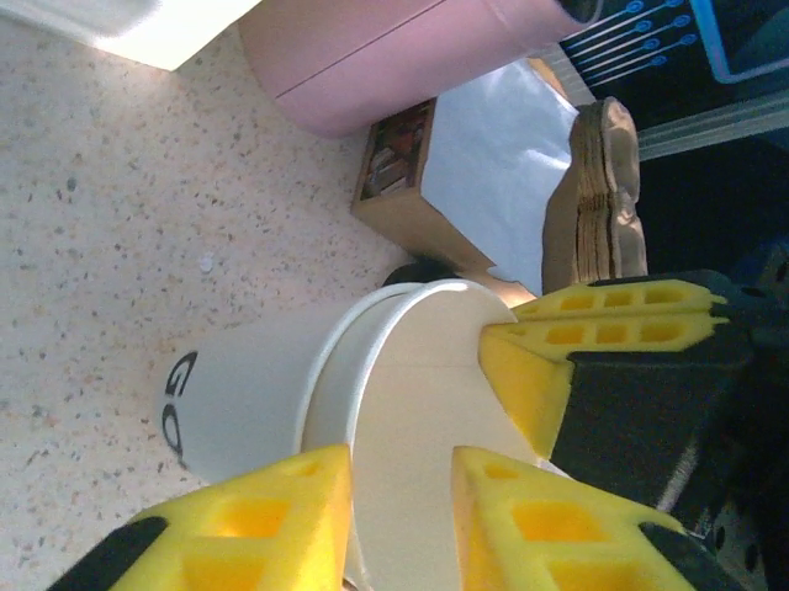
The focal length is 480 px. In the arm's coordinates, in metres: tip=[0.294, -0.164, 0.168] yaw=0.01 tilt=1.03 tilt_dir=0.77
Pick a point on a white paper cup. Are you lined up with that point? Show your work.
White paper cup: pixel (403, 393)
Where the gripper would land if lowered vertically: (245, 443)
Gap right in the picture ≈ 0.059 m
Gap up in the picture ≈ 0.011 m
Picture right, in the arm's axes = (cos(yaw), sin(yaw)) = (cos(0.01), sin(0.01)) = (1.000, 0.010)
Picture up, in the arm's axes = (-sin(yaw), cos(yaw)) = (-0.010, 1.000)
Move = gap right × picture right + gap up × picture up = 0.059 × (1.000, 0.010) + 0.011 × (-0.010, 1.000) = (0.059, 0.012) m
New position = tip + move = (0.294, -0.164) + (0.059, 0.012) = (0.353, -0.152) m
Distance to move = √(0.059² + 0.012²) = 0.060 m
Lined up (within 0.02 m)? 0.060 ≥ 0.02, so no
